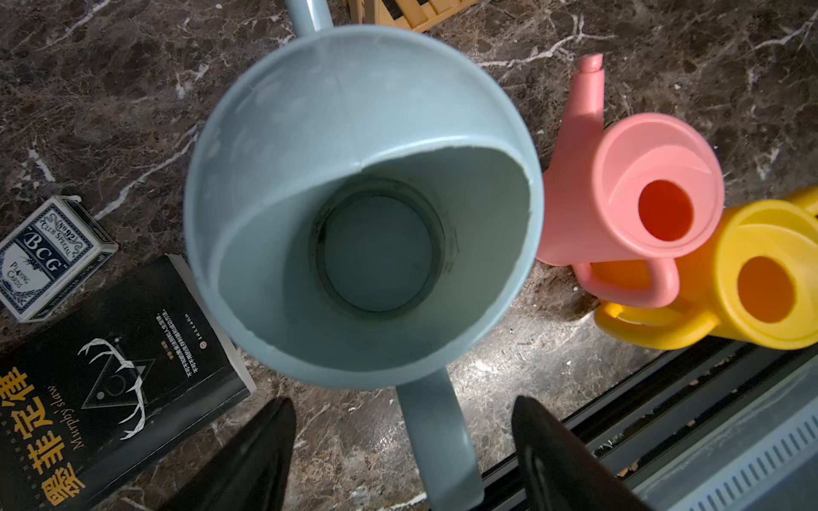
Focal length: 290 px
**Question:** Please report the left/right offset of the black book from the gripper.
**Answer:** 25.2 cm left

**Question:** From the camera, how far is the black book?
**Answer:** 25.3 cm

